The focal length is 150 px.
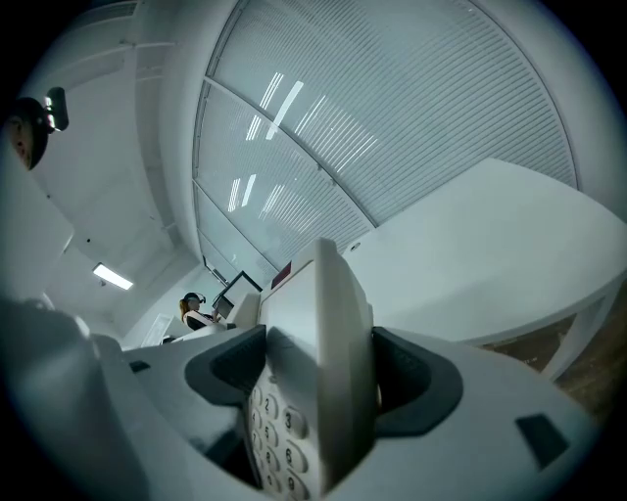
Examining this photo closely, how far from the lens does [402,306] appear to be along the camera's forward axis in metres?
0.26

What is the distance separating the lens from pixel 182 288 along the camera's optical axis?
3201 mm

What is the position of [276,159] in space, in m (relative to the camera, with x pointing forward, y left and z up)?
(0.786, 0.229, 0.544)

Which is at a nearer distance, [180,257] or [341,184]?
[341,184]

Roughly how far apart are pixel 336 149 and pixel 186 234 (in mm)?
3872

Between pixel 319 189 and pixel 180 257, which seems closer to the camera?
pixel 319 189

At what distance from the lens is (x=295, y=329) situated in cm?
7.0

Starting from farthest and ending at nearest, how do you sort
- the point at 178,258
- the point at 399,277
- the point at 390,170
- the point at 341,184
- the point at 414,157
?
1. the point at 178,258
2. the point at 341,184
3. the point at 390,170
4. the point at 414,157
5. the point at 399,277

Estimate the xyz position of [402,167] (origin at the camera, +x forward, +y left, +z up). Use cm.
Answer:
(53.5, -37.4, 36.0)

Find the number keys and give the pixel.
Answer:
(272, 432)

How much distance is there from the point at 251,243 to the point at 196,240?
215.4cm

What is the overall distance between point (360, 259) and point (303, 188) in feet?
1.73

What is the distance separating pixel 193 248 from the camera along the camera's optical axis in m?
3.21

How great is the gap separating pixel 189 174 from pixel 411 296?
7.431ft

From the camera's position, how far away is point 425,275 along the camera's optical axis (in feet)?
0.90

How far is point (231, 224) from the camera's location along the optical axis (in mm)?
1476

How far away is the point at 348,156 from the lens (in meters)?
0.62

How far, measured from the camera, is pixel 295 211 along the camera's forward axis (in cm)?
96.0

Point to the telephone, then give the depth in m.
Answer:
(313,372), 0.050 m
